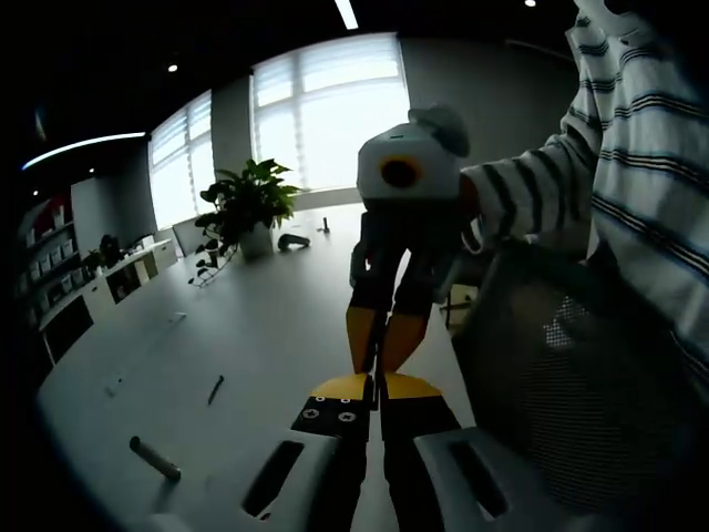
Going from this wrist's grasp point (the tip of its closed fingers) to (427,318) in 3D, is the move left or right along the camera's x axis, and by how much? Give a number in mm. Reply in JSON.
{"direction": "right", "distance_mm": 31}

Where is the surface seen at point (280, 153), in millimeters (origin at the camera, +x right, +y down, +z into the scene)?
(-1004, -1309, 2235)

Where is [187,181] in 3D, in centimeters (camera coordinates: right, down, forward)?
(-266.2, -131.1, 244.7)

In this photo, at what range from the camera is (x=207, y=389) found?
23.9cm

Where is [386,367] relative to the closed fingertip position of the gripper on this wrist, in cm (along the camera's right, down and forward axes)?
(0.5, -0.1, 1.8)

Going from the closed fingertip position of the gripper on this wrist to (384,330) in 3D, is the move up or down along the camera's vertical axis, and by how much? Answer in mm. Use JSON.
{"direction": "up", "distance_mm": 21}

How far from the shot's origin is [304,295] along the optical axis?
48.3cm

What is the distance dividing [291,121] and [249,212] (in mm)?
2043

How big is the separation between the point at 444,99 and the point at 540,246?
7.878 ft

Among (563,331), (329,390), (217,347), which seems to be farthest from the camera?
(217,347)

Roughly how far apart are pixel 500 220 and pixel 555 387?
0.608 feet

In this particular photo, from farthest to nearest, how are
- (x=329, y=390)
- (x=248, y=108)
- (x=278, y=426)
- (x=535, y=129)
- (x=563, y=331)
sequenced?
(x=248, y=108) > (x=535, y=129) > (x=278, y=426) > (x=563, y=331) > (x=329, y=390)

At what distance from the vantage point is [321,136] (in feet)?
7.017

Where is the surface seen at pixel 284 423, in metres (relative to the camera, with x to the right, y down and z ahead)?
(-0.095, 0.165, 0.204)

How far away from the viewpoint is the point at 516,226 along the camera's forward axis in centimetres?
22.4

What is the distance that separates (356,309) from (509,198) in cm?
19.6

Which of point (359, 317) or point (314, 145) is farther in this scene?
point (314, 145)

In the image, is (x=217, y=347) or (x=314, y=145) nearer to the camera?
(x=217, y=347)

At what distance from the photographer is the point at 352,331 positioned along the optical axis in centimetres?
14.8

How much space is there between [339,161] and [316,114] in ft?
1.995

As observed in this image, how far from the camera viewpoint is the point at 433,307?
0.392 meters

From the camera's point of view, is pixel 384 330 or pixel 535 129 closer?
pixel 384 330

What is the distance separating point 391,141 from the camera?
0.442 feet

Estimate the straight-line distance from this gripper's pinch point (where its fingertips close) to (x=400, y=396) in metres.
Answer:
0.028

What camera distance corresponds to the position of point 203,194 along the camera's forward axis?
664mm

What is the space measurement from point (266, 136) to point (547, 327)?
113.46 inches

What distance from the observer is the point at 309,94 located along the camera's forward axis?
76.57 inches
